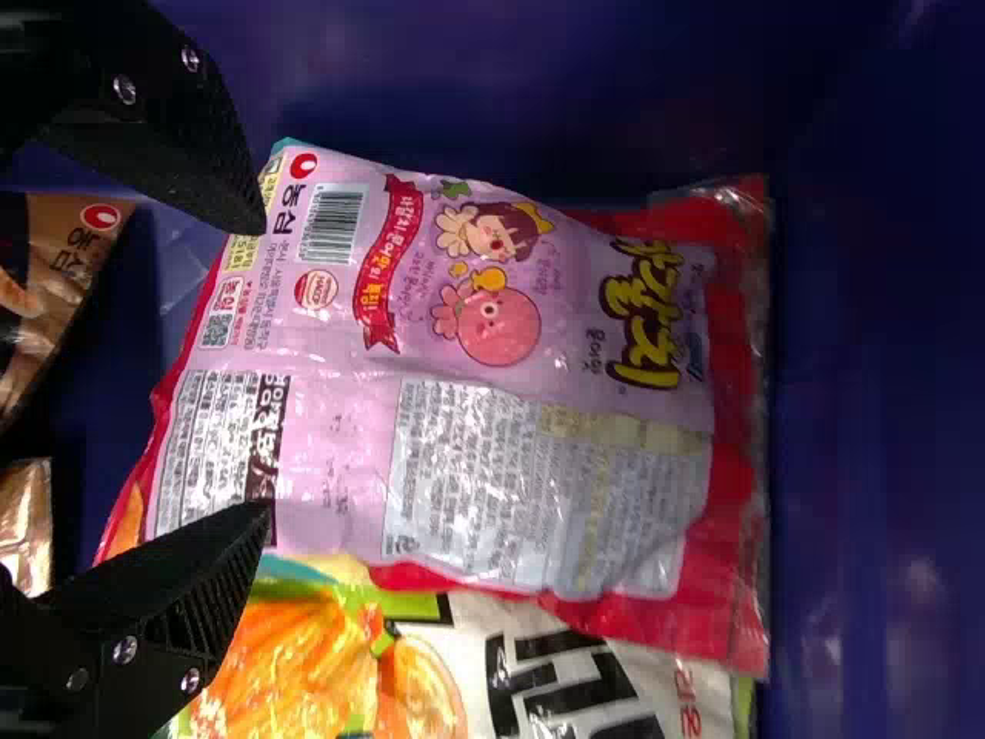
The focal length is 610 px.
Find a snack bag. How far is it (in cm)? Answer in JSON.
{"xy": [493, 461], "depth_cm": 19.3}
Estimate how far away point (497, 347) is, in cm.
20.4
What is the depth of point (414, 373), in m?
0.20
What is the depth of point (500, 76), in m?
0.20
